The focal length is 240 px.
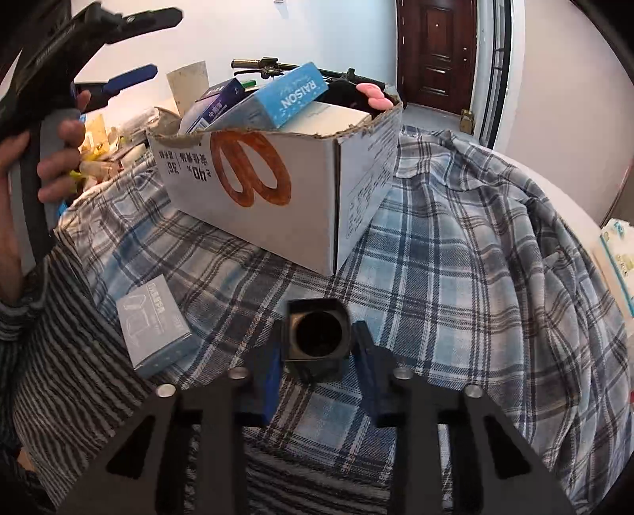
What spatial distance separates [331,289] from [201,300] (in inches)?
3.69

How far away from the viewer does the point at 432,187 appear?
0.220 metres

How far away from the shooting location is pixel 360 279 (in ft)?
0.550

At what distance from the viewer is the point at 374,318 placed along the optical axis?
147mm

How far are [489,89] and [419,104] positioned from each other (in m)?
1.456

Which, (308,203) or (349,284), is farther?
(349,284)

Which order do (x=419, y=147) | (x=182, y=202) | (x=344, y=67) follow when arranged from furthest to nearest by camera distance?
(x=344, y=67) → (x=419, y=147) → (x=182, y=202)

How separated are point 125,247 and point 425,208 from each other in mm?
305

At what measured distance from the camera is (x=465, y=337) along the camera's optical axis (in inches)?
5.11

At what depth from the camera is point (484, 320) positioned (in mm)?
136

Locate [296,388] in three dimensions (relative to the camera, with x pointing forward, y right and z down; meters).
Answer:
(0.121, -0.010, 0.068)

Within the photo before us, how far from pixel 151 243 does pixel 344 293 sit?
20.0 cm

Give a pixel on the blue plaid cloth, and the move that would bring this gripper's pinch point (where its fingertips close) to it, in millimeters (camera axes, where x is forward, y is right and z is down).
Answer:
(456,277), offset (31, 103, -27)

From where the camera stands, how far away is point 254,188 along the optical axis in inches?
5.56

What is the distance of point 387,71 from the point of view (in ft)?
7.779

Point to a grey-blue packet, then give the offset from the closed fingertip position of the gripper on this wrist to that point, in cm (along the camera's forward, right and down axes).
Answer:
[155,329], offset (-0.5, -10.2, 0.4)

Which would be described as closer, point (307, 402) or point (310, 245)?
point (307, 402)

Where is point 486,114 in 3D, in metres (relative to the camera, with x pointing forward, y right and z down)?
(1.790, 1.870, -1.650)

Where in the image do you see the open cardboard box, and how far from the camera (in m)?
(277, 174), 0.122 m

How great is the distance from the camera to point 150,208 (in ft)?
0.744
